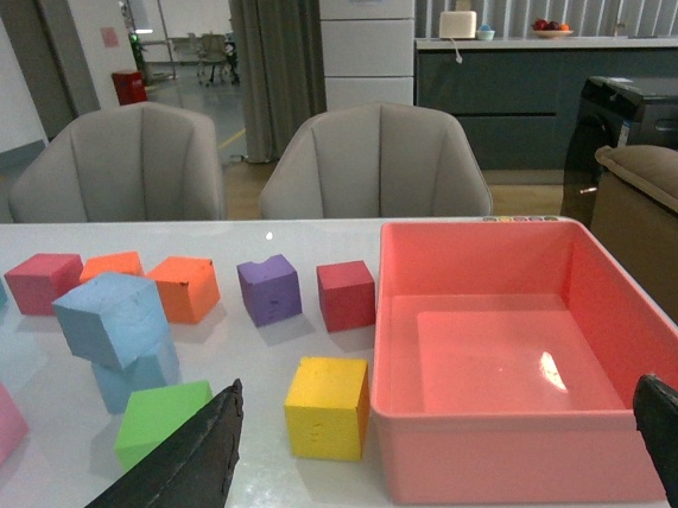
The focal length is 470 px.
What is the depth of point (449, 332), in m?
0.565
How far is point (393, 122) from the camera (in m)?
1.062
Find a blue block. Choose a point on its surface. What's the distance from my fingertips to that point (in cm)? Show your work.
Where the fingertips would meet: pixel (417, 392), depth ≈ 10.0 cm
Blue block: pixel (112, 318), depth ≈ 40.3 cm
Ahead = object depth − fingertip depth = 40.3 − 10.0 = 30.3 cm
Right of the fingertips ≈ -23.8 cm
Down from the fingertips ≈ 0.6 cm
Distance = √(ahead² + right² + down²) = √(30.3² + (-23.8)² + 0.6²) = 38.5 cm
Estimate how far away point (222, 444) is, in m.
0.088
